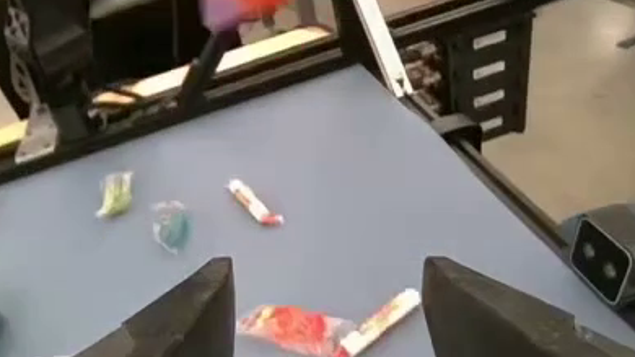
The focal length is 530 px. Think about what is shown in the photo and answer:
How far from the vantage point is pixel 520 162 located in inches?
69.93

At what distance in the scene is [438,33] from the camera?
69.3cm

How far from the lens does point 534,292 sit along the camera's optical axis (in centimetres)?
35.0

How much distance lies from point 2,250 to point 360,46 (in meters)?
0.46

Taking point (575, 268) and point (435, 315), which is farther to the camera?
point (575, 268)

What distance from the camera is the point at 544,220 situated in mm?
403

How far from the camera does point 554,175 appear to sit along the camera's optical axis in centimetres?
169.6

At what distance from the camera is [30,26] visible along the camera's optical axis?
53.0 cm

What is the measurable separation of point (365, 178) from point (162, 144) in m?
0.26

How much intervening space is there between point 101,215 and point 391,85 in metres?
0.34

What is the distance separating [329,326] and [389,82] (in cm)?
33.5

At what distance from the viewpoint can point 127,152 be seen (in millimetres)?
615

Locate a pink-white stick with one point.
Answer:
(381,320)

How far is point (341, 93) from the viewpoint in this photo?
0.62m

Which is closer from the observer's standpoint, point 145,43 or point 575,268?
point 575,268

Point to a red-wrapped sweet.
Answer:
(292, 328)

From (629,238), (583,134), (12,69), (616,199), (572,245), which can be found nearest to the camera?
(629,238)

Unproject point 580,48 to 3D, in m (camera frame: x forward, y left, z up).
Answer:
(2.329, -1.107, 0.549)

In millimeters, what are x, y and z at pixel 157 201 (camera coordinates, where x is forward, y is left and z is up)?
(520, 161, -23)
